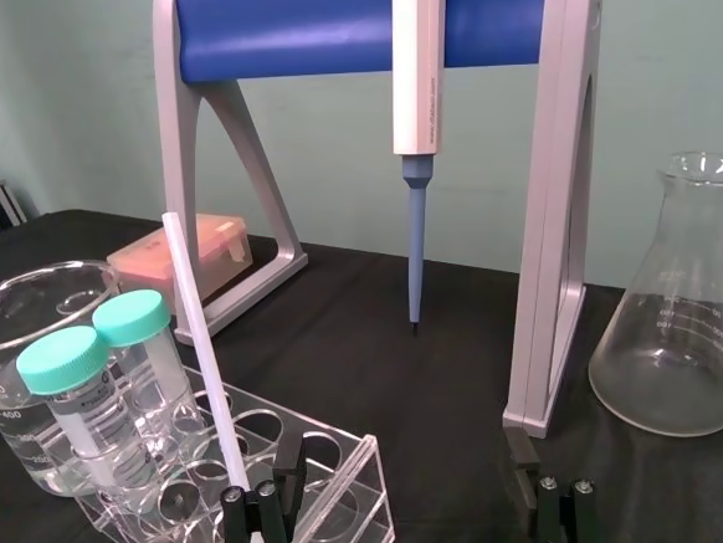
Tell me how far into the scene the surface at (80, 167) sits, measured from the camera. In inches, please. Return JSON.
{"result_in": 51.3}
Give me the depth of the surface at (91, 542). In inches, please. Return JSON.
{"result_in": 10.7}
How far away does the surface at (327, 348) sit from the point where this was shot? In inches, please. Return JSON.
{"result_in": 15.7}
